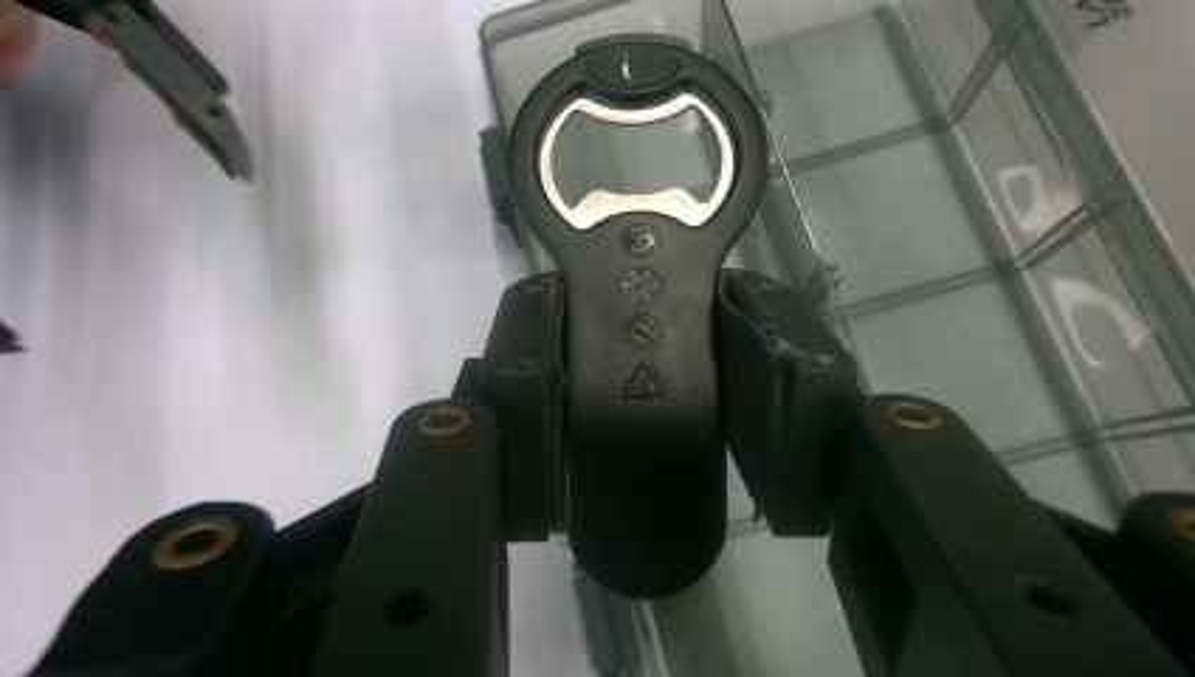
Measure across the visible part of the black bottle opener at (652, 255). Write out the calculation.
Actual size ≈ 8.3 cm
Edges: (617, 37), (704, 574)
Size in pixels = √((704 − 617)² + (574 − 37)²) = 544 px
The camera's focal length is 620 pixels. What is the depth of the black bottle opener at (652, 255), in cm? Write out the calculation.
Depth = focal length × actual size / size in pixels = 620 × 8.3 / 544 = 9.5 cm
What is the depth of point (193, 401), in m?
0.198
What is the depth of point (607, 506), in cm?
8.4
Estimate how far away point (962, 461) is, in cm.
6.4
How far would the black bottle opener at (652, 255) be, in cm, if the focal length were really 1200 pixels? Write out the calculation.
Depth = focal length × actual size / size in pixels = 1200 × 8.3 / 544 = 18.3 cm
